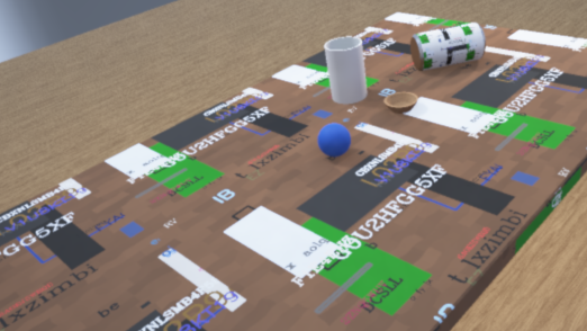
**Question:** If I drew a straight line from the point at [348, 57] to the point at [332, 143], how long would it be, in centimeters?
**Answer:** 19.1

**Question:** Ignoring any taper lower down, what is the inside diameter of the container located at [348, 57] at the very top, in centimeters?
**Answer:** 5.8

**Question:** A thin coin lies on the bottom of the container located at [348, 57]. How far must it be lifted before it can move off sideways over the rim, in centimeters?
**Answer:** 8.9

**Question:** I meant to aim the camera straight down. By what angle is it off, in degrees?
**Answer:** 59

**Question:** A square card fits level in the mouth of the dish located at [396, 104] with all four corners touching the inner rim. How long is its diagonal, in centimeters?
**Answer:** 4.7

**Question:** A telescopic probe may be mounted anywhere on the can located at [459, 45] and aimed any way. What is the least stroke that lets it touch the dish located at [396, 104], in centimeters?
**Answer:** 10.0

